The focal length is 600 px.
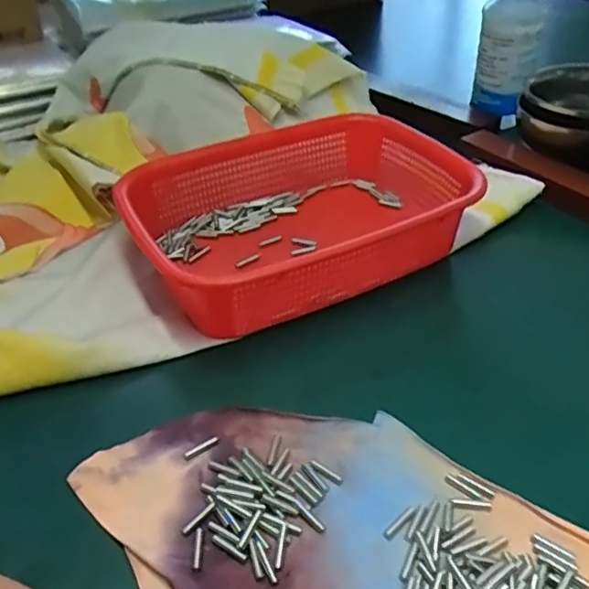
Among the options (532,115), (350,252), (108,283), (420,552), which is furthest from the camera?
(532,115)

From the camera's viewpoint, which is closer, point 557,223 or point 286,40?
point 557,223

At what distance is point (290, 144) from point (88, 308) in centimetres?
24.7

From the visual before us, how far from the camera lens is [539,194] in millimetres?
574

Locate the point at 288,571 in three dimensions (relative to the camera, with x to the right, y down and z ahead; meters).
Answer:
(-0.003, 0.149, 0.320)

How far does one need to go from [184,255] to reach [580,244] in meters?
0.365

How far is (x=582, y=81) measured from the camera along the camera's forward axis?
628mm

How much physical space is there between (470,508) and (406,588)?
63mm

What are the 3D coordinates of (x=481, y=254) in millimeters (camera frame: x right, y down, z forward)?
(171, -36, 544)

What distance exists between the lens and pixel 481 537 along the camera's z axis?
1.079ft

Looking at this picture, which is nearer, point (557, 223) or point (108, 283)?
point (108, 283)

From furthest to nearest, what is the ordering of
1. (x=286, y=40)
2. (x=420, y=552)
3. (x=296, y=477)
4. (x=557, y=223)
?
(x=286, y=40), (x=557, y=223), (x=296, y=477), (x=420, y=552)

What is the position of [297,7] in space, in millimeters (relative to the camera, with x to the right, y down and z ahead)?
(6, -498, 1034)

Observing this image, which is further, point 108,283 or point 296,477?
point 108,283

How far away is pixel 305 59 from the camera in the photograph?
662mm

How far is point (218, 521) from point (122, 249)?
0.936 feet

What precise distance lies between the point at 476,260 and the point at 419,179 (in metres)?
0.098

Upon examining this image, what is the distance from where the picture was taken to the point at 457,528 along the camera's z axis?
0.332m

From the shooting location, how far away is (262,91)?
24.76 inches

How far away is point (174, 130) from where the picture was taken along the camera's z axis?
1.986 feet

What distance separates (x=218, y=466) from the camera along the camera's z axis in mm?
369

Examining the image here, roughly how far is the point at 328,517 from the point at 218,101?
438 mm

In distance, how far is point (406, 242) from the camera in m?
0.464
